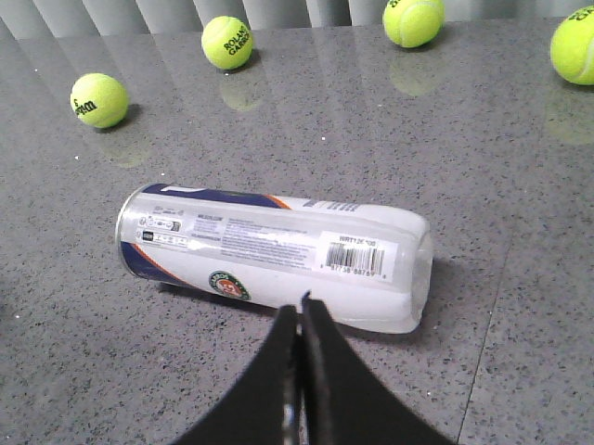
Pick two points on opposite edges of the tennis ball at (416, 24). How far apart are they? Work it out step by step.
Physical span ~ 6.3 cm
Edge pixels: (383, 24), (442, 24)
Apparent span = 442 - 383 = 59 px
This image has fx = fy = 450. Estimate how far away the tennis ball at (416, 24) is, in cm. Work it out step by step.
Depth = focal length * physical span / apparent span = 450 * 6.3 / 59 = 48.1 cm
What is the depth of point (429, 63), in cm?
49.0
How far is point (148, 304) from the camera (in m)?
0.34
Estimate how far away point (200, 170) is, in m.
0.46
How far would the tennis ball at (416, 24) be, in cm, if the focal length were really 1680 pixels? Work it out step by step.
Depth = focal length * physical span / apparent span = 1680 * 6.3 / 59 = 179.4 cm
